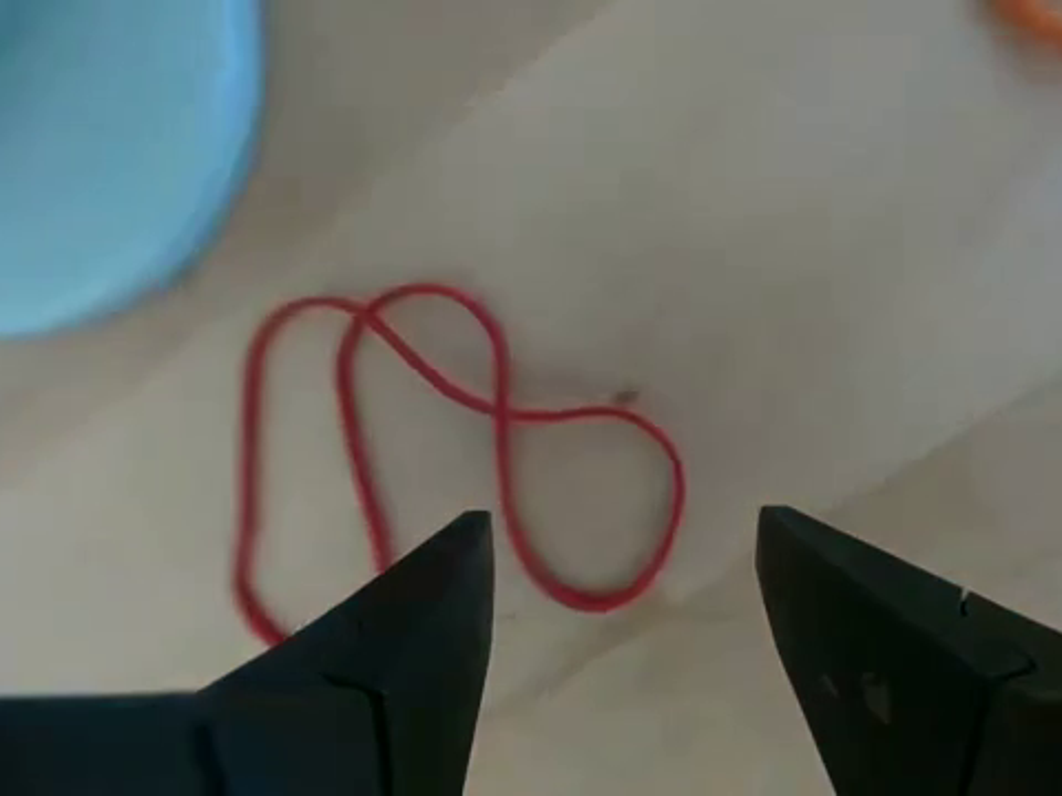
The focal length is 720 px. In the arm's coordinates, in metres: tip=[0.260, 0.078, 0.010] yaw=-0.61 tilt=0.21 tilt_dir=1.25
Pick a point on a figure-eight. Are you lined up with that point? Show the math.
Figure-eight: pixel (503, 414)
Spot straight below the gripper: (617, 488)
Offset right in the picture ≈ -0.021 m
Offset up in the picture ≈ 0.015 m
Picture right, in the arm's axes = (cos(yaw), sin(yaw)) = (cos(-0.61), sin(-0.61)) = (0.820, -0.573)
Picture up, in the arm's axes = (-sin(yaw), cos(yaw)) = (0.573, 0.820)
Move = offset right × picture right + offset up × picture up = -0.021 × (0.820, -0.573) + 0.015 × (0.573, 0.820) = (-0.009, 0.024) m
Goal = tip + move = (0.260, 0.078) + (-0.009, 0.024) = (0.251, 0.102) m
Distance to move = √((-0.009)² + 0.024²) = 0.026 m
Lined up (within 0.02 m)? 0.026 ≥ 0.02, so no
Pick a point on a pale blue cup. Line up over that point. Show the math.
Pale blue cup: pixel (40, 144)
Spot straight below the gripper: (617, 488)
Offset right in the picture ≈ -0.099 m
Offset up in the picture ≈ 0.063 m
Picture right, in the arm's axes = (cos(yaw), sin(yaw)) = (cos(-0.61), sin(-0.61)) = (0.820, -0.573)
Picture up, in the arm's axes = (-sin(yaw), cos(yaw)) = (0.573, 0.820)
Move = offset right × picture right + offset up × picture up = -0.099 × (0.820, -0.573) + 0.063 × (0.573, 0.820) = (-0.045, 0.108) m
Goal = tip + move = (0.260, 0.078) + (-0.045, 0.108) = (0.215, 0.186) m
Distance to move = √((-0.045)² + 0.108²) = 0.117 m
Already lined up (within 0.02 m)? 0.117 ≥ 0.02, so no
